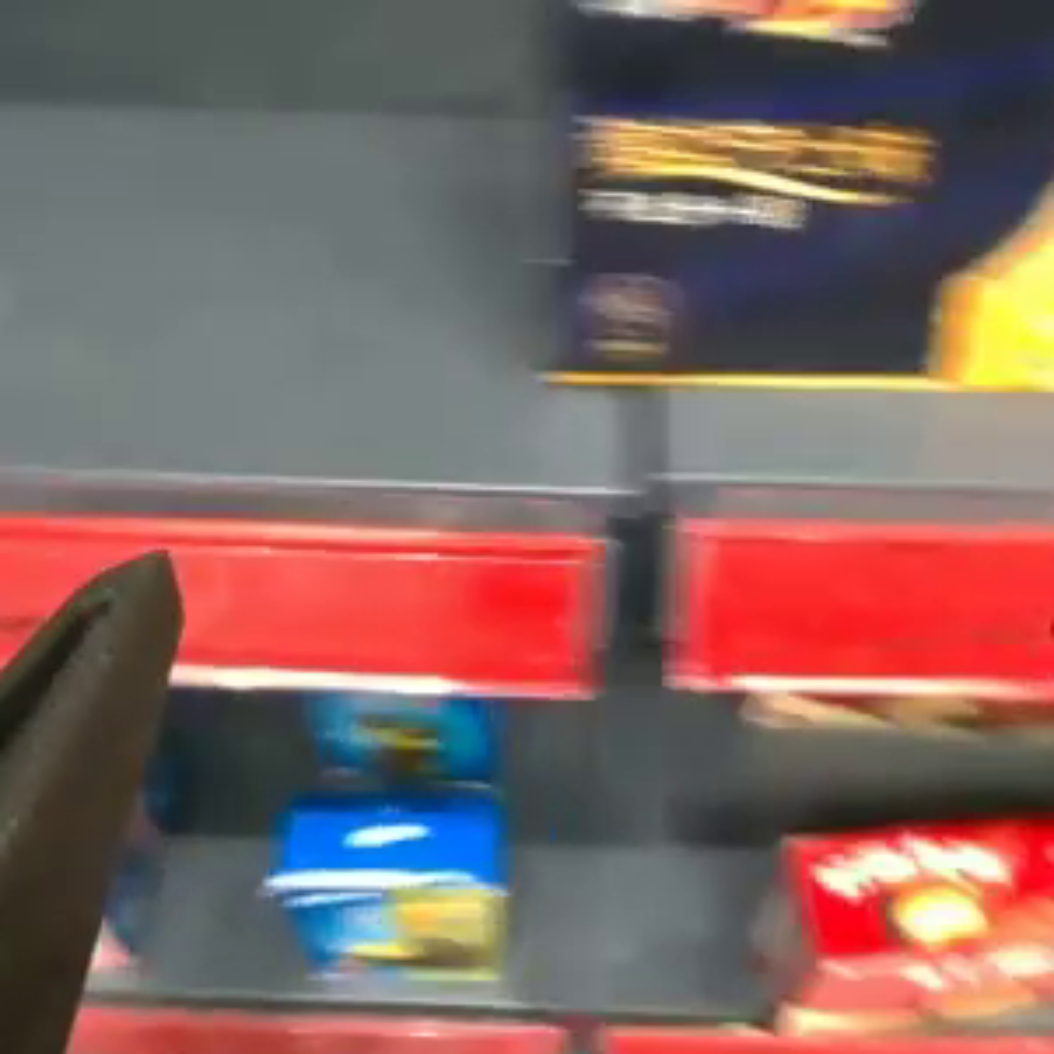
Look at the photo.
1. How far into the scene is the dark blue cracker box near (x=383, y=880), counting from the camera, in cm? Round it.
I'd say 47 centimeters.
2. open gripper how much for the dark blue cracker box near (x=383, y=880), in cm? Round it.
It's about 10 centimeters across.
